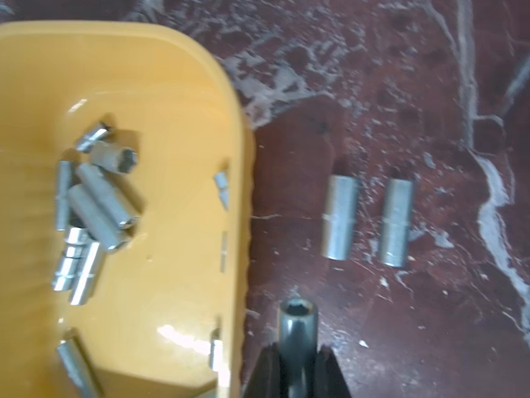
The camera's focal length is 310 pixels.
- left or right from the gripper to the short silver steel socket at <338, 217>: right
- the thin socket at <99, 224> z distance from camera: 0.202m
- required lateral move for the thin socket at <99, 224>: left
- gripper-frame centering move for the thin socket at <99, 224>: 0.130m to the left, then 0.022m down
